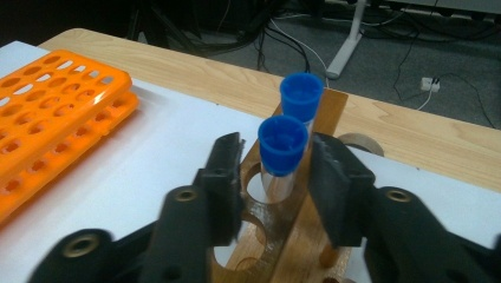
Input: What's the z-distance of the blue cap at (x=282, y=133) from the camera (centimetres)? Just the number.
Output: 7.4
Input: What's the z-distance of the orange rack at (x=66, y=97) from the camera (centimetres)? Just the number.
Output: 23.4
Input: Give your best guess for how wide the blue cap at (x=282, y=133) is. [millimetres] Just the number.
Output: 12
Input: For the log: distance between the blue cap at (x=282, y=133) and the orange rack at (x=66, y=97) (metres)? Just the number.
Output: 0.242
